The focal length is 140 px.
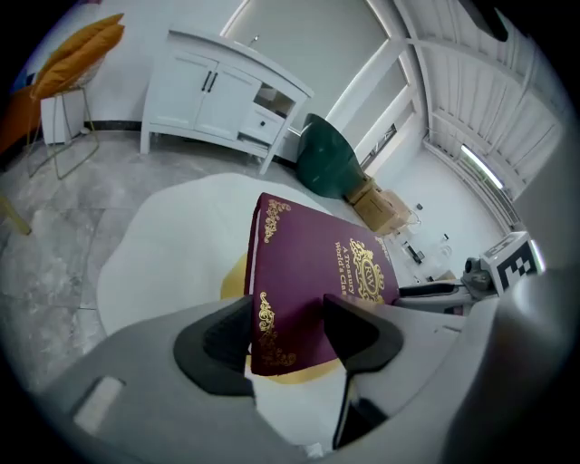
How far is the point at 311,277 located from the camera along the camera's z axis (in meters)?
0.116

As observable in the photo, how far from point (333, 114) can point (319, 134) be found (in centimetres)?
80.0

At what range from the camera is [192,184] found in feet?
1.072

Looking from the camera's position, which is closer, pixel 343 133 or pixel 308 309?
pixel 308 309

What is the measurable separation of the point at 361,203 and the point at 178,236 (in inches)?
86.59

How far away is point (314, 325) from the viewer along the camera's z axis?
102mm

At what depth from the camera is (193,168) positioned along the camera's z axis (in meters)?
0.716

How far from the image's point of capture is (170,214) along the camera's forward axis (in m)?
0.250

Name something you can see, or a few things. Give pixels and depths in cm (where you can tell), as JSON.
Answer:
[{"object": "dark green tub", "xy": [326, 159], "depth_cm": 117.1}, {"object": "white cabinet", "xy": [213, 95]}]

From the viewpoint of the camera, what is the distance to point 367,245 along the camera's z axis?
0.536ft

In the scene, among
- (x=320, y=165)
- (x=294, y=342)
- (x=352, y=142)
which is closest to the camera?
(x=294, y=342)

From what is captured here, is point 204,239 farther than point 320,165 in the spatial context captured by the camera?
No

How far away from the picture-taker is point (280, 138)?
3.030 ft

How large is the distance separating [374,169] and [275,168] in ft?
7.834

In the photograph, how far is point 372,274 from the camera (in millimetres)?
148

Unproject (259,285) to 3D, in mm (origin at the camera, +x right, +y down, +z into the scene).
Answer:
(-22, 40, 100)

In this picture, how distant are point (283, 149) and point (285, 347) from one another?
67.37 inches

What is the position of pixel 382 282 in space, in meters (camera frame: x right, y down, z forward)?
(0.121, 0.064, 0.152)
